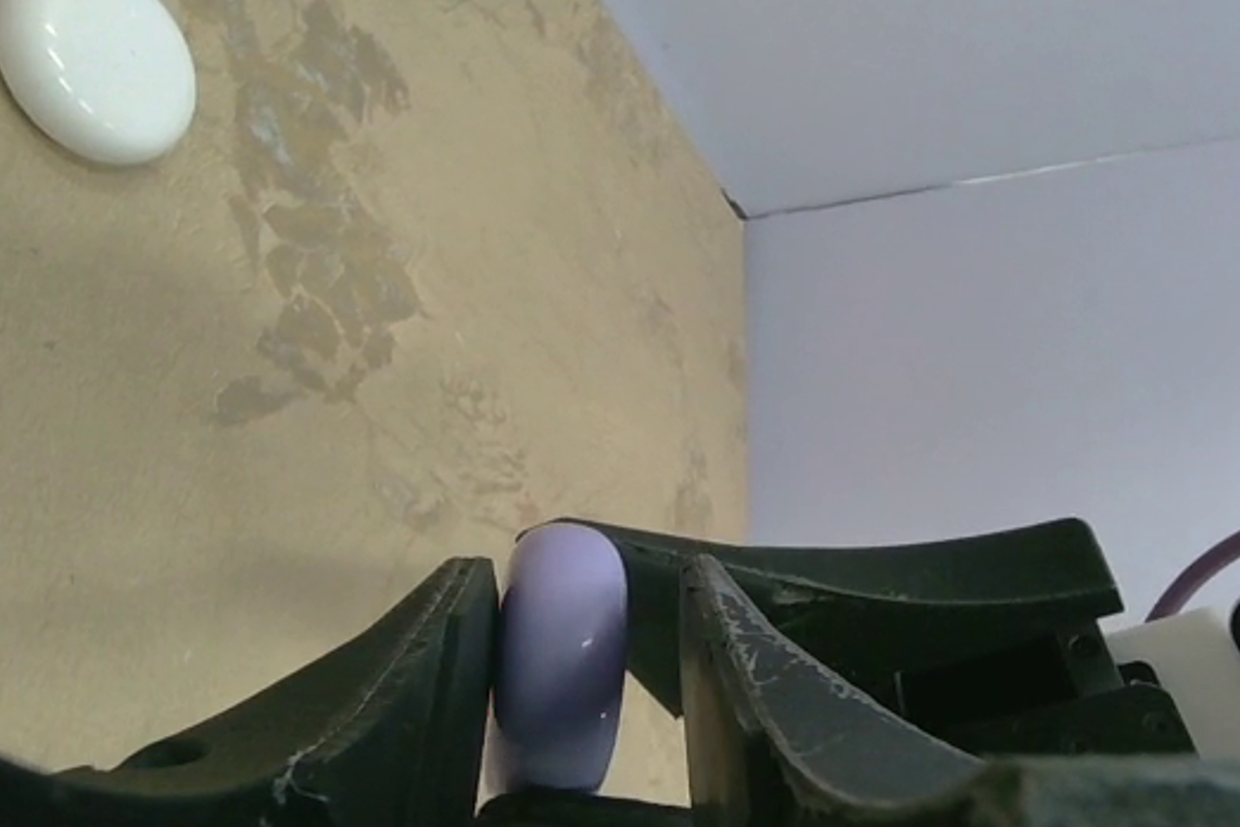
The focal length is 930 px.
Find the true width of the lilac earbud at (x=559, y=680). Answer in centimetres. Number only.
1.9
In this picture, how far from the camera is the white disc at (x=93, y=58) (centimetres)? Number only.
21.8
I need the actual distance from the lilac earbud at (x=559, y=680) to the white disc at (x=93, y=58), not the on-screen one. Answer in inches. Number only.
7.5
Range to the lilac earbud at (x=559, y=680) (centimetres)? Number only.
13.7
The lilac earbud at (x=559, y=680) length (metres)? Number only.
0.040
